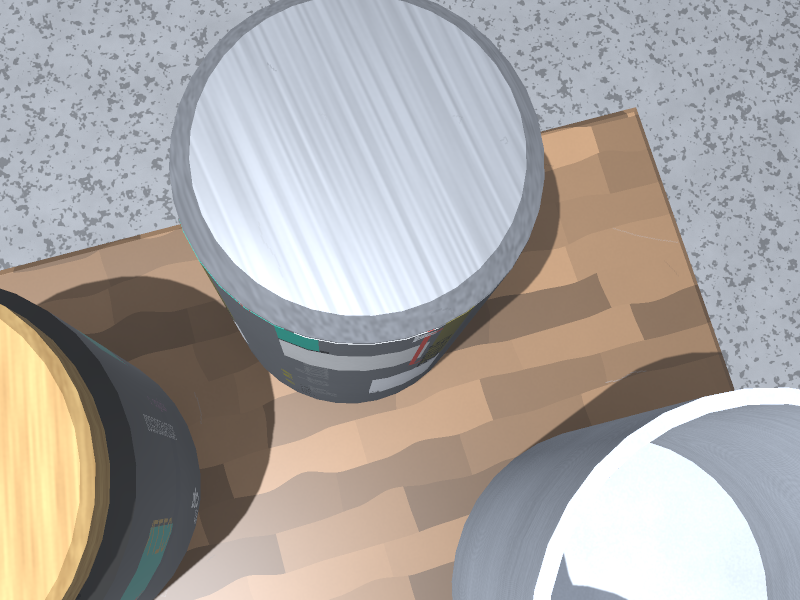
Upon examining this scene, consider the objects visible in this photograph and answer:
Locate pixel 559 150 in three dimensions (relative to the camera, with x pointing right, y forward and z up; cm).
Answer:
(4.9, 30.1, 4.6)

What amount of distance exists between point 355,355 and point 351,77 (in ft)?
0.164

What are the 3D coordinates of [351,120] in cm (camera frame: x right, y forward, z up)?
(-0.8, 17.0, 3.1)

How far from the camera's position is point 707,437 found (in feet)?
0.798

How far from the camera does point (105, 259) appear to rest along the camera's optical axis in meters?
0.285

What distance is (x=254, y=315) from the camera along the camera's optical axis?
169mm

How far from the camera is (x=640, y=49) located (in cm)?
130.4

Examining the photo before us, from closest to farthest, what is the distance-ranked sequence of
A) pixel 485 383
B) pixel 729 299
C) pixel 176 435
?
pixel 176 435, pixel 485 383, pixel 729 299

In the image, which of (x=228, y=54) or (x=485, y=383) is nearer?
(x=228, y=54)

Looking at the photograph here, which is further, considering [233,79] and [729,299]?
[729,299]

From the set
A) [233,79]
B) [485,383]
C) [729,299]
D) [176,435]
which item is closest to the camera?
[233,79]

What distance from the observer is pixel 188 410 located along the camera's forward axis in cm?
27.9

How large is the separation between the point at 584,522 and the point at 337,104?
0.156 metres

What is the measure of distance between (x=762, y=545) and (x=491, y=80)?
17.1 centimetres

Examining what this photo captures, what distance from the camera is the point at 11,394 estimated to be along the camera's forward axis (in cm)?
16.3

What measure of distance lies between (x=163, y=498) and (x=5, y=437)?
0.178 feet

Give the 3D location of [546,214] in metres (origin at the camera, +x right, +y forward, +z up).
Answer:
(0.044, 0.297, 0.026)

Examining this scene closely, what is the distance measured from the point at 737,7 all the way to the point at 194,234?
131.5 cm

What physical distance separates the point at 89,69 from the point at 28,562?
3.898 feet

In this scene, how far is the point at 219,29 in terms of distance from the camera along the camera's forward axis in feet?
4.167

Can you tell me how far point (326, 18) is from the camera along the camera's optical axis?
0.173 metres

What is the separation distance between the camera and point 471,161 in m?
0.170

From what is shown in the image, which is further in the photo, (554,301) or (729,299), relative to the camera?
(729,299)
